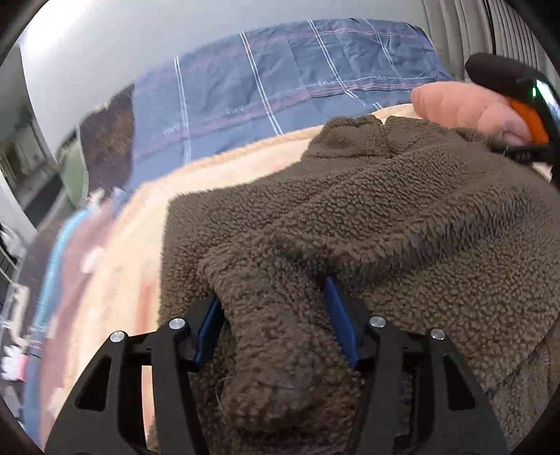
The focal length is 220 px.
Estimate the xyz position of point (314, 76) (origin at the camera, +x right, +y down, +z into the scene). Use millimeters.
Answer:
(141, -579, 663)

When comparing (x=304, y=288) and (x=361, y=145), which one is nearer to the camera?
(x=304, y=288)

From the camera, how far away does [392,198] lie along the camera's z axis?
0.392 feet

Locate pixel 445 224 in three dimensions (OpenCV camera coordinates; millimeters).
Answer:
(94, -2, 94)

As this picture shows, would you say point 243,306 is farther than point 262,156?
No

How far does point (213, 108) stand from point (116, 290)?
27.24 inches

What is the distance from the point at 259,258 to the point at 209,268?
2.7 cm

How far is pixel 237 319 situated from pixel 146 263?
219mm

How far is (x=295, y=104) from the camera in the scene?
2.168 ft

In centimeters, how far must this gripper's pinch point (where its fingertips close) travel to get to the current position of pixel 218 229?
5.8

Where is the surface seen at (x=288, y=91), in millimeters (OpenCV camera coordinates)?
(42, -497, 672)

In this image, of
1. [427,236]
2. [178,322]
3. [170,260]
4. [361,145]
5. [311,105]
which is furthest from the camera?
[311,105]

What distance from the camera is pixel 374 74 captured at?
25.54 inches

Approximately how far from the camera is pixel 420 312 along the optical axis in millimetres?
85

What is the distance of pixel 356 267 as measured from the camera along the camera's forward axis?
0.105 m

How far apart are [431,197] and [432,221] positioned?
0.027 m

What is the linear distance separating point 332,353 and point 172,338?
0.204ft

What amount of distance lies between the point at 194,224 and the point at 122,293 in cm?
16.9

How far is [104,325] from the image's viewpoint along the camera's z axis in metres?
0.185

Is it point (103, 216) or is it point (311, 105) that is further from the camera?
point (311, 105)

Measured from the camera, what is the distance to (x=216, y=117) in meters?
0.676

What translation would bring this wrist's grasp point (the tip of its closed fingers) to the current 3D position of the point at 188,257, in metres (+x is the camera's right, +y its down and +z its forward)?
(-0.061, -0.015, 0.008)

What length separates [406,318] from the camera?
8.6 centimetres

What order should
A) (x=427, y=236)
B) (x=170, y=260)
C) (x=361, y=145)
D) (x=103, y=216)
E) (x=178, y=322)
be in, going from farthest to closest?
(x=103, y=216)
(x=361, y=145)
(x=170, y=260)
(x=427, y=236)
(x=178, y=322)

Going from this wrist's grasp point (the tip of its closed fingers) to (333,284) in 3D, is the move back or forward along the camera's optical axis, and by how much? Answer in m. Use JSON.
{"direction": "back", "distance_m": 0.030}

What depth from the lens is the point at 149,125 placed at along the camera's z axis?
665 mm

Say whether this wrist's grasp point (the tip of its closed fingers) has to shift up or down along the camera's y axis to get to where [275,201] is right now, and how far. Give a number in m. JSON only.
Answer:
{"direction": "up", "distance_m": 0.055}
